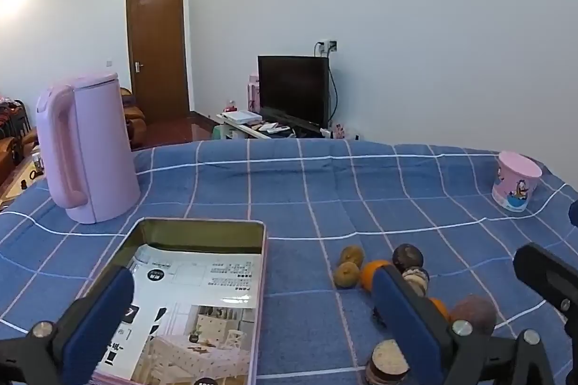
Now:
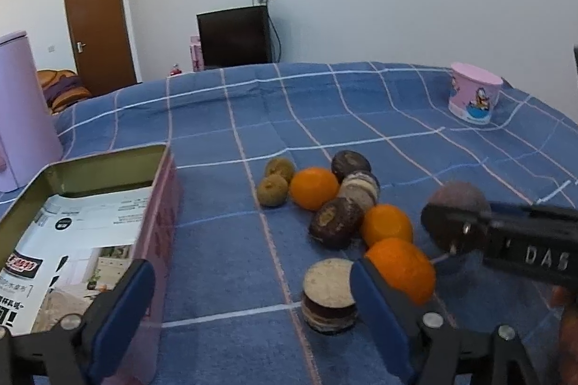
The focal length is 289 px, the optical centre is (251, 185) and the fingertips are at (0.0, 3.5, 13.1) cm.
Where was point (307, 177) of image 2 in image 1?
[375, 267]
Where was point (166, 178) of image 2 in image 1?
[266, 257]
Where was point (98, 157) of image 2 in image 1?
[199, 222]
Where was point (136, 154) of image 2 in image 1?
[234, 225]
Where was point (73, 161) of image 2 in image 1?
[174, 220]
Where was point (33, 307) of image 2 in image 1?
[134, 350]
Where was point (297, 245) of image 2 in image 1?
[363, 323]
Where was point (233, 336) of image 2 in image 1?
out of view
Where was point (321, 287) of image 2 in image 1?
[385, 359]
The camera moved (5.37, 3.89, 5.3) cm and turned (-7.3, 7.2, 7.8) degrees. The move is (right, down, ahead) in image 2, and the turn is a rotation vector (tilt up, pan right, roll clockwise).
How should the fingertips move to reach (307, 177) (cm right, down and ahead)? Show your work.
Same point in image 1: (375, 267)
Lens distortion: too large to triangulate
Estimated depth ≈ 22.3 cm
Right of the camera = (x - centre x) × depth / focal length = (307 - 251) × 22.3 / 289 = 4.3 cm
Down from the camera = (y - centre y) × depth / focal length = (177 - 185) × 22.3 / 289 = -0.6 cm
From the fingertips = (right, down, depth) - fingertips = (4.3, -0.6, 22.3) - (0.0, 3.5, 13.1) = (4.3, -4.1, 9.2) cm
Would the fingertips close on that exact spot? no
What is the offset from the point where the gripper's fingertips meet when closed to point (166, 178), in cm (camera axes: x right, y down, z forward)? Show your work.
Same point in image 1: (266, 257)
Lens distortion: small
Corrected for the turn = (266, 257) rotated by (7.3, -7.2, -7.8) degrees = (237, 219)
Shift in x = 237 - 166 = 71 px
Pixels from centre = 237 - 251 = -14 px
Depth = (focal length × move right - pixels from centre × move ahead) / shift = (289 × 5.37 - (-14) × 5.3) / 71 = (1551.93 - (-74.2)) / 71 = 1626.13 / 71 = 22.9 cm
Right of the camera ≈ -6.9 cm
Down from the camera ≈ -0.6 cm
From the fingertips = (right, down, depth) - fingertips = (-6.9, -0.6, 22.9) - (0.0, 3.5, 13.1) = (-6.9, -4.1, 9.8) cm
Would the fingertips close on that exact spot? no
